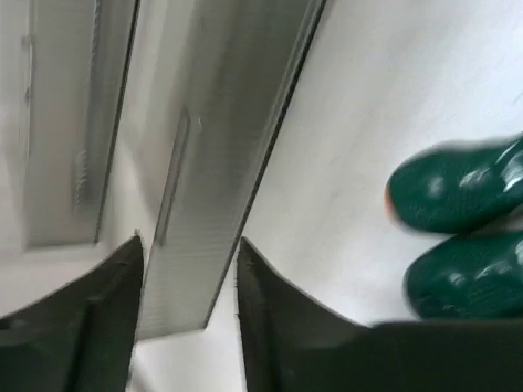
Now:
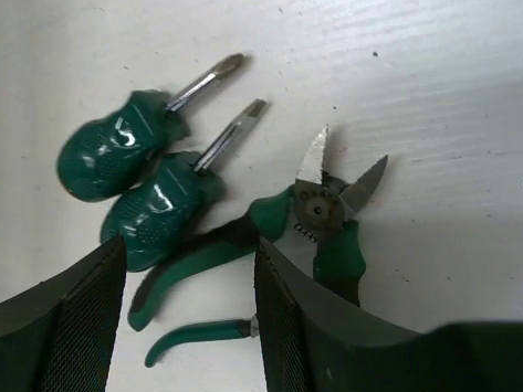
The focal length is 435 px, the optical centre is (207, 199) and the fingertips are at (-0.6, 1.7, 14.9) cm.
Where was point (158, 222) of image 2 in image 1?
[502, 289]
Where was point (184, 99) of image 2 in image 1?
out of view
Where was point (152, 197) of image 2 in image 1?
[509, 255]
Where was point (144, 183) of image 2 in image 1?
[499, 234]
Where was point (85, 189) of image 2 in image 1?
[415, 214]
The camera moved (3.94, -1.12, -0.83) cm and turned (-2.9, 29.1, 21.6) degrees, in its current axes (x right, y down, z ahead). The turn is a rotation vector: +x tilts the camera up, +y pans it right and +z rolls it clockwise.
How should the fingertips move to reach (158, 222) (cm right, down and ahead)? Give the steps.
In image 1: (502, 289)
Lens distortion: small
With the camera's turn undone = (502, 289) rotated by (2.9, -29.1, -21.6) degrees = (255, 196)
Disparity in x = 255 - 158 = 97 px
Pixels from centre = 255 - 207 = 48 px
Depth = (focal length * move right - pixels from centre * move ahead) / disparity = (435 * 3.94 - 48 * (-0.83)) / 97 = (1713.9 - (-39.84)) / 97 = 1753.74 / 97 = 18.1 cm
Right of the camera = (x - centre x) * depth / focal length = (158 - 207) * 18.1 / 435 = -2.0 cm
Down from the camera = (y - centre y) * depth / focal length = (222 - 199) * 18.1 / 435 = 1.0 cm
From the fingertips = (right, down, depth) - fingertips = (-2.0, 1.0, 18.1) - (-0.6, 1.7, 14.9) = (-1.4, -0.7, 3.2) cm
If I closed now, would that point be between the fingertips? no
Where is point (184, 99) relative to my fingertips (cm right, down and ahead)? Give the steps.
In image 1: out of view, so can't triangulate
Depth ~ 16.9 cm
Right of the camera = (x - centre x) * depth / focal length = (184 - 207) * 16.9 / 435 = -0.9 cm
Down from the camera = (y - centre y) * depth / focal length = (99 - 199) * 16.9 / 435 = -3.9 cm
From the fingertips = (right, down, depth) - fingertips = (-0.9, -3.9, 16.9) - (-0.6, 1.7, 14.9) = (-0.3, -5.6, 2.0) cm
If I closed now, would that point be between the fingertips? no
